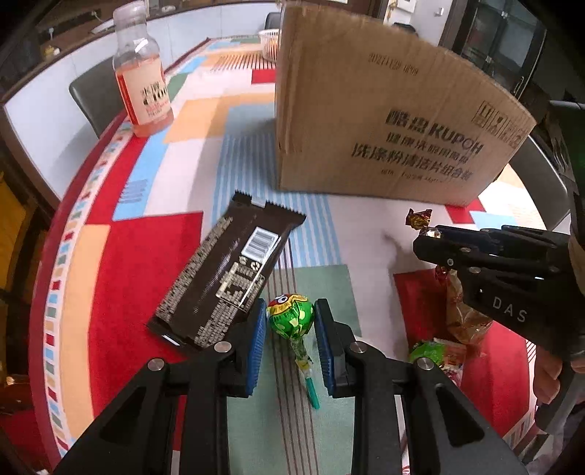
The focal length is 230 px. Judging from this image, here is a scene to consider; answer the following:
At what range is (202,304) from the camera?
12.8cm

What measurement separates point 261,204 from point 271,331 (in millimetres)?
94

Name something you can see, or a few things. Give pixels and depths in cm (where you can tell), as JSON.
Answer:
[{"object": "box", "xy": [384, 121], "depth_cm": 12.2}, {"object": "colourful patterned cloth", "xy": [139, 263], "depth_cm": 15.0}, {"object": "green-wrapped lollipop", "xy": [291, 317], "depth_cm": 11.1}, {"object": "dark brown chocolate bar", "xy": [227, 274], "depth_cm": 13.8}, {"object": "white basket", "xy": [269, 44]}, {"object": "candy", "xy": [419, 219], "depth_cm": 15.5}]

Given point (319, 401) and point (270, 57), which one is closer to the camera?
point (319, 401)

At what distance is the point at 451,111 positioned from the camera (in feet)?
0.342

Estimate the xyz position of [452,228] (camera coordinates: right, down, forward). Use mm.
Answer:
(130, -16, 145)

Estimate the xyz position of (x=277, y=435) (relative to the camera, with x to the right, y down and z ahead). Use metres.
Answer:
(-0.008, 0.118, 0.105)

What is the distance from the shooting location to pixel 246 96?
11.27 inches

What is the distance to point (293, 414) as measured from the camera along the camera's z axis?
0.372 ft

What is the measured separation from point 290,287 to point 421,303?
0.349 feet

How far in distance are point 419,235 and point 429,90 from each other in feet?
0.344

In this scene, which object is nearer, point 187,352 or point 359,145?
point 187,352

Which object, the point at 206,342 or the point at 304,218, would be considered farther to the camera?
the point at 304,218

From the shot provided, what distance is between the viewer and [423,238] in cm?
14.3

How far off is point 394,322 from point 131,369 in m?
0.194

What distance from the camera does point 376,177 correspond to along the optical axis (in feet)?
0.568

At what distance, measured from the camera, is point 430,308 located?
0.505ft

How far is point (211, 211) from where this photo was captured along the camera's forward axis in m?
0.179
